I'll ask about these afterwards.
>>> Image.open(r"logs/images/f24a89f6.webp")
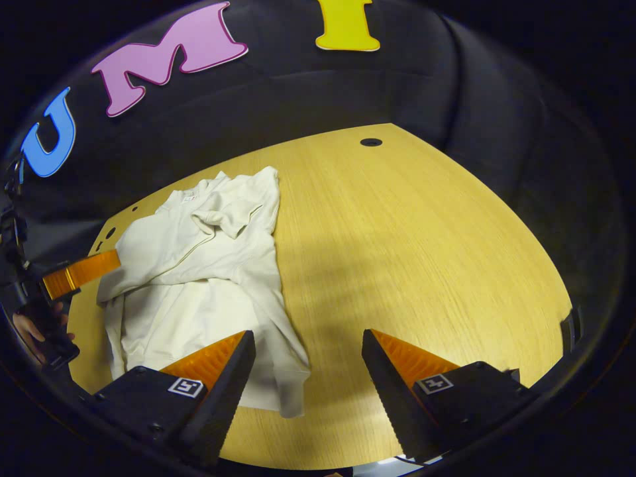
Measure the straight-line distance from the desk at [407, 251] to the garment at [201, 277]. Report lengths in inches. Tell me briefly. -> 10.7 inches
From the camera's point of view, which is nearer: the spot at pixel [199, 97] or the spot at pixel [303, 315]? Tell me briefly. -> The spot at pixel [303, 315], it seems.
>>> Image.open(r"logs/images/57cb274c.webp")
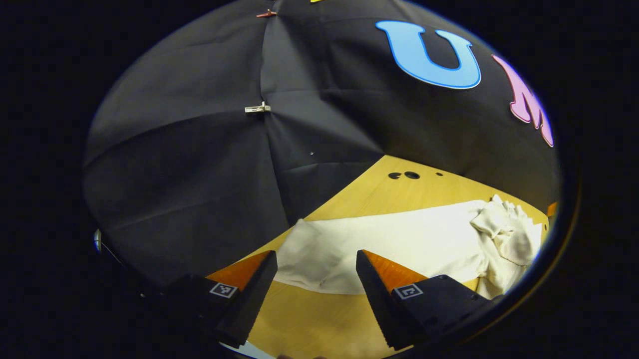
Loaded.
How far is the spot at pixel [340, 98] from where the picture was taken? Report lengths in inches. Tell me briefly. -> I'd estimate 20.0 inches.
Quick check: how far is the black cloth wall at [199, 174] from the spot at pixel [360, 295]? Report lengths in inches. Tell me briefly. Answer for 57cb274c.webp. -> It comes to 22.6 inches.
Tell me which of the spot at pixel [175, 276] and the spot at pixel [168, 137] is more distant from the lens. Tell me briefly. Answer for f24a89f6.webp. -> The spot at pixel [168, 137] is more distant.
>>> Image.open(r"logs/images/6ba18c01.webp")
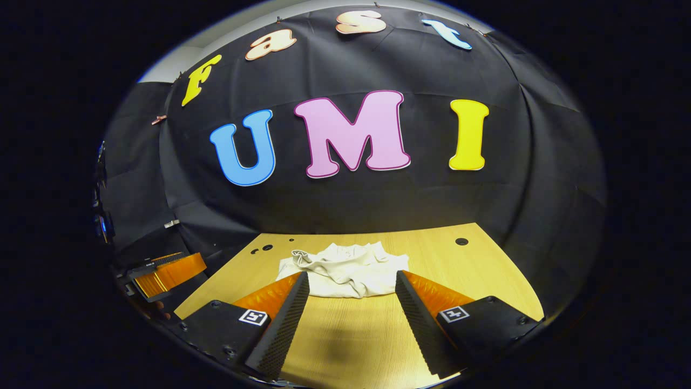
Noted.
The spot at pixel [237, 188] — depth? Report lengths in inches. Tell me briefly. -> 25.3 inches from the camera.
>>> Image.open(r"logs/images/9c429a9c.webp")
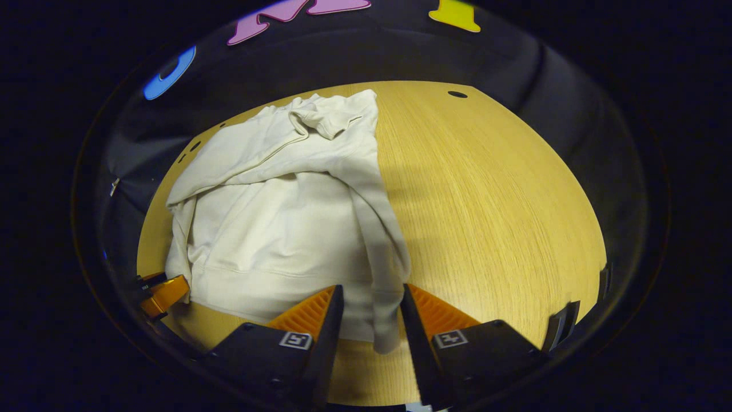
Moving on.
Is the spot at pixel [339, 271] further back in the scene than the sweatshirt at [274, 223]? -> No
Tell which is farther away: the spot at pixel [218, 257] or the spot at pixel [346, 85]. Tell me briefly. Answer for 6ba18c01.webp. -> The spot at pixel [218, 257] is farther.
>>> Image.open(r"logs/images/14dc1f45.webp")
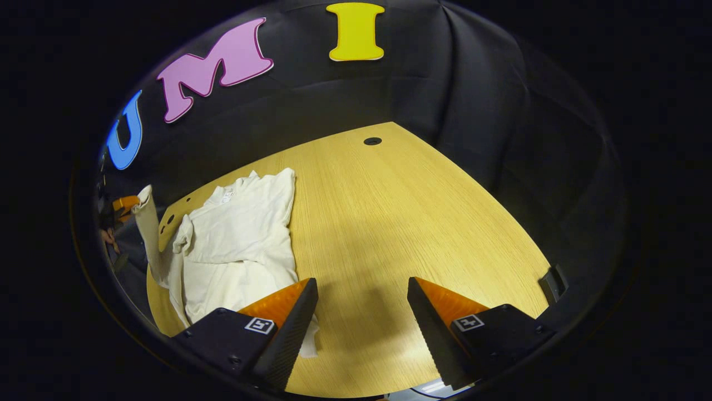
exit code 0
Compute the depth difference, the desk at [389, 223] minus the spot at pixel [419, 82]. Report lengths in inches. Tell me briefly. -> Close to -6.4 inches.
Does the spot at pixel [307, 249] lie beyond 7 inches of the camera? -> Yes
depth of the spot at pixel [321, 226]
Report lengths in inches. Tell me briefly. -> I'd say 11.9 inches.
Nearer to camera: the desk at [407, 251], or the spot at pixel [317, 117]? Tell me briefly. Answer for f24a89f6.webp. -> The desk at [407, 251] is in front.
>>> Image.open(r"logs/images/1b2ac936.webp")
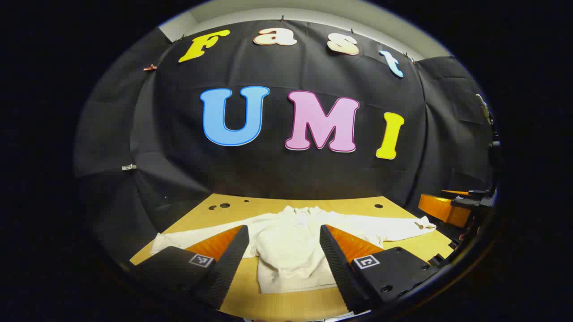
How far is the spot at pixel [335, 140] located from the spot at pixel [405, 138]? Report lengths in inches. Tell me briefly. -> Around 18.9 inches.
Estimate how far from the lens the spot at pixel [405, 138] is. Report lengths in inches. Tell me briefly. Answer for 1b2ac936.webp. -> It's 24.4 inches away.
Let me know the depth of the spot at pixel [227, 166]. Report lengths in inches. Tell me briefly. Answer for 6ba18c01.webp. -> Close to 22.3 inches.
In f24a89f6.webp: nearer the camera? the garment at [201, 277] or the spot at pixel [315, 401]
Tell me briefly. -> Closer: the spot at pixel [315, 401]
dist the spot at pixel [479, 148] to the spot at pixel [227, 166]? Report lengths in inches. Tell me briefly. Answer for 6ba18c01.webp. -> approx 38.8 inches
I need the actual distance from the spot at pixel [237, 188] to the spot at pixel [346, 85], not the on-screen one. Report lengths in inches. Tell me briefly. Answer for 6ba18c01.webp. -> Roughly 24.7 inches.
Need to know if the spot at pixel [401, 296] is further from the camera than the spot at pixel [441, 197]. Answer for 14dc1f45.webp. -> No
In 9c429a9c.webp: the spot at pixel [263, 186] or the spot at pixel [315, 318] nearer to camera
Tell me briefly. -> The spot at pixel [315, 318], it seems.
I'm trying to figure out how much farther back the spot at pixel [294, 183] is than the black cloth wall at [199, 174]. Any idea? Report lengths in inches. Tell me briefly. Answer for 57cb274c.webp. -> Looks like 9.4 inches.
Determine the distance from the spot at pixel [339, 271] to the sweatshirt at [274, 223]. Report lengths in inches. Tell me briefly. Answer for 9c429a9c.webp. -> 3.6 inches
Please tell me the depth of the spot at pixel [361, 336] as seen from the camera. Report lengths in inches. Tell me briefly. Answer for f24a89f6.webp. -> Its depth is about 7.4 inches.
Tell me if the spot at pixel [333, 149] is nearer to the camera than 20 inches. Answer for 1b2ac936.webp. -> No
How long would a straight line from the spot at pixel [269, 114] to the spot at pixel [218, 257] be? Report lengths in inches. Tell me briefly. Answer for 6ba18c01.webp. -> Looks like 32.7 inches.
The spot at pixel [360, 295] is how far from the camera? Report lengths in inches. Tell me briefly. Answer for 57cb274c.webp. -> 6.2 inches, roughly.
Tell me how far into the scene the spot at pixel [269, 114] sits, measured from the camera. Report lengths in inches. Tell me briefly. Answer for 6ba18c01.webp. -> It's 19.4 inches away.
